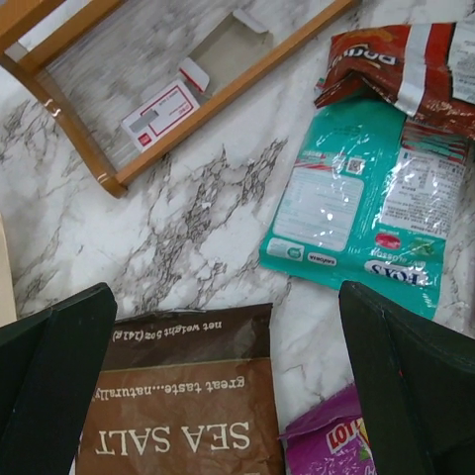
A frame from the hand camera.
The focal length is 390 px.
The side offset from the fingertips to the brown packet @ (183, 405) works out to 3.7 centimeters left.
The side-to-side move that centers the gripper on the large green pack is 9.9 centimeters right.
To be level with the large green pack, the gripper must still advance 12.2 centimeters.
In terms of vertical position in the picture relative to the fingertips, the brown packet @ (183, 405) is further down.
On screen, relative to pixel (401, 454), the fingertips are higher.
